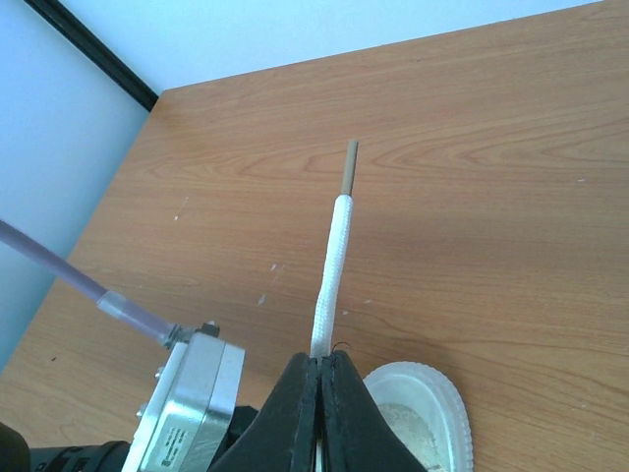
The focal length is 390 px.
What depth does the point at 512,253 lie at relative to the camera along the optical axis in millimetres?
327

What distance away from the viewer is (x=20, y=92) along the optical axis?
0.62 m

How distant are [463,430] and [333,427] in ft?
0.81

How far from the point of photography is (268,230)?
18.29 inches

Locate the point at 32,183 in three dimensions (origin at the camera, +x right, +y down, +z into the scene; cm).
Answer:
(-47.3, -8.7, 63.8)

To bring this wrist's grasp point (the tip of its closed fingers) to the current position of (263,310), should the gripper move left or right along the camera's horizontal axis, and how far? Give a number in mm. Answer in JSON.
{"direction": "left", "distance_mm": 56}

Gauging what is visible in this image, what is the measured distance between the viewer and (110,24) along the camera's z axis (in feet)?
2.14

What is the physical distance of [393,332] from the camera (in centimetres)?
34.1

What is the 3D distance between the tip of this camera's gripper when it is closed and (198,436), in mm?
90

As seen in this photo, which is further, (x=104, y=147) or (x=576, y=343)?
(x=104, y=147)

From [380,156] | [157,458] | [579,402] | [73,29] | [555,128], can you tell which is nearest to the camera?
[157,458]

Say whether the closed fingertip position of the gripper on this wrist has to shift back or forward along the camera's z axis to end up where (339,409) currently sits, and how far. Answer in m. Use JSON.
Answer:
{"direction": "back", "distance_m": 0.030}

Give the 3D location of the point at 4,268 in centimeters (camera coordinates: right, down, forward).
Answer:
(-49.8, 5.4, 61.1)

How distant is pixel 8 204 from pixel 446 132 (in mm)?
668

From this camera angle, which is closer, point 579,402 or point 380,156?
point 579,402

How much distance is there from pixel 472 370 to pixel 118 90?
78.7cm

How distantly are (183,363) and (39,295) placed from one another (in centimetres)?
65.7

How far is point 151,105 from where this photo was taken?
794mm

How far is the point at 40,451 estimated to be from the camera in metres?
0.20

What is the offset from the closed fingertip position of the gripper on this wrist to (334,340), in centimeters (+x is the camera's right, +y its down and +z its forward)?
(1.7, 6.5, 26.6)

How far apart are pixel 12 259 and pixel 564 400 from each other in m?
0.76

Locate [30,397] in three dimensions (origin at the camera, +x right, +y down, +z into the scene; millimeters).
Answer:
(-383, 219, 514)

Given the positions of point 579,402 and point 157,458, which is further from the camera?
point 579,402

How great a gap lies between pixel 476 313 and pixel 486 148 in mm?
170

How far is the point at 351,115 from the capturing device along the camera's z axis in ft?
1.62

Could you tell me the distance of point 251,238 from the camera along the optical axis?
47.2 cm

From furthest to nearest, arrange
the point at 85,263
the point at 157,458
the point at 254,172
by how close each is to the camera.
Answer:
the point at 85,263 → the point at 254,172 → the point at 157,458
